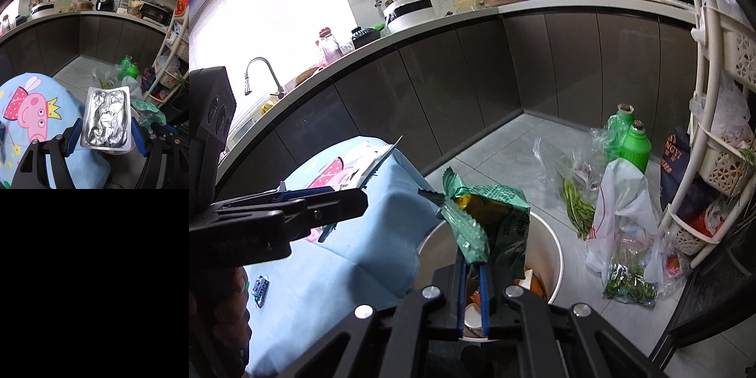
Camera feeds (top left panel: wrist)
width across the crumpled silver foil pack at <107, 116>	6.4 centimeters
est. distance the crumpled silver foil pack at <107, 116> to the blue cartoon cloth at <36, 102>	20.0 centimeters
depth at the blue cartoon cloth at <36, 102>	18.4 centimeters
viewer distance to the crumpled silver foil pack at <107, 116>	11.5 centimeters
